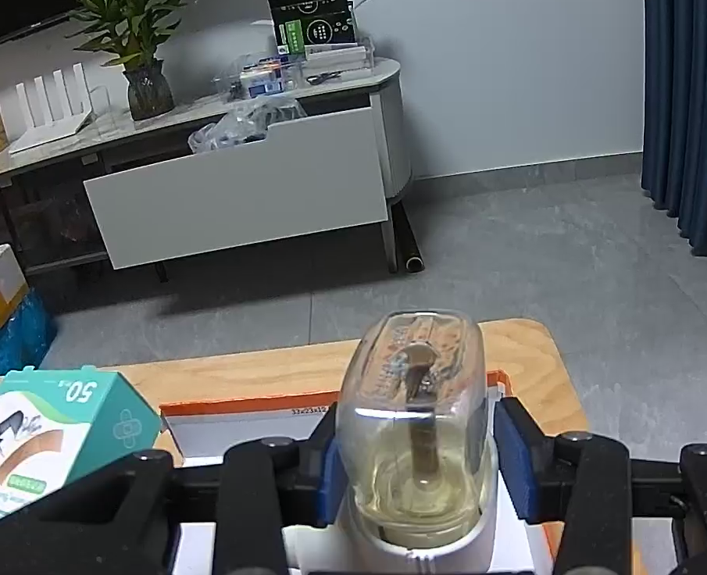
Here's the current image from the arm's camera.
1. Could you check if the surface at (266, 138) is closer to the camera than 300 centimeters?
Yes
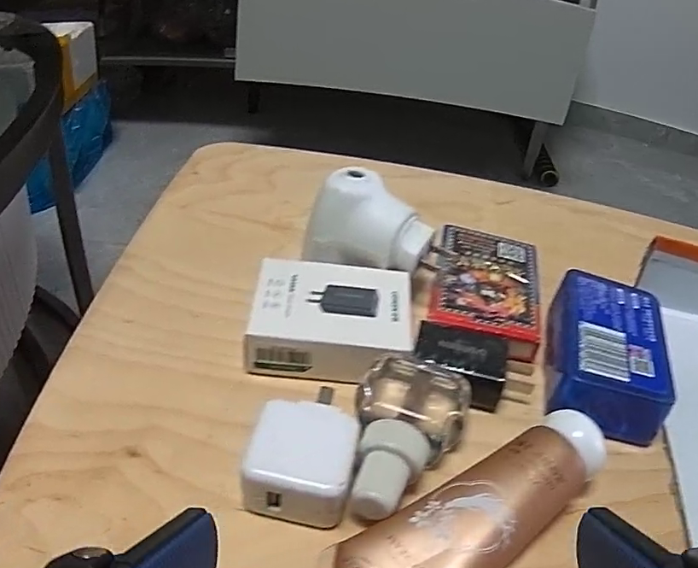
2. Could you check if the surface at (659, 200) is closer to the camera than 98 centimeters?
No
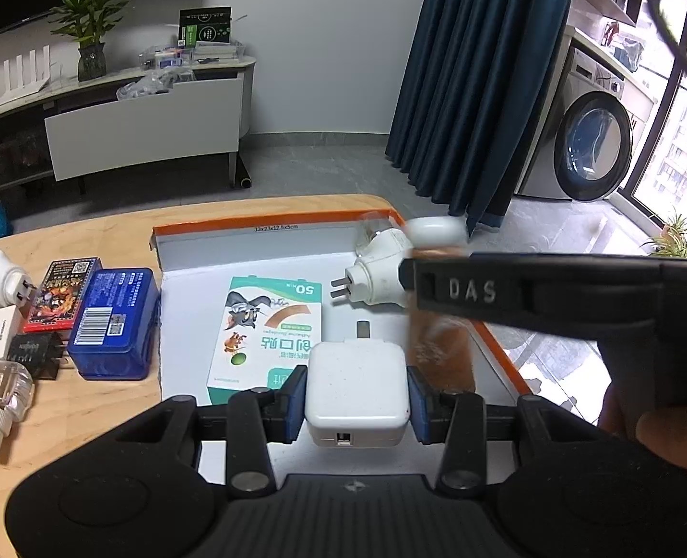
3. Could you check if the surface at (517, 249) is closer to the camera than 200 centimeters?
Yes
